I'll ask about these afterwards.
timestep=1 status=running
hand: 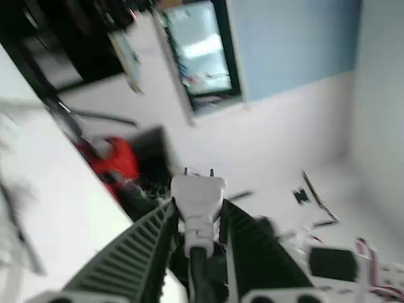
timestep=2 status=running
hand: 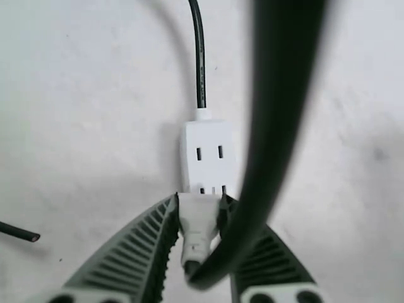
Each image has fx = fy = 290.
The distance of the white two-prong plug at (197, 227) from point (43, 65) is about 13 centimetres.
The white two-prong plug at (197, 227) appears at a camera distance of 12 centimetres.
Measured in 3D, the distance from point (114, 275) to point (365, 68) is 17 centimetres.
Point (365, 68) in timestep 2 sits 17 centimetres from the camera.
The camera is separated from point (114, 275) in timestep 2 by 8 centimetres.
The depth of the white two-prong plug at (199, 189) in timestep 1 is 13 centimetres.
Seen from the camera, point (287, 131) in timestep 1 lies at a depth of 225 centimetres.
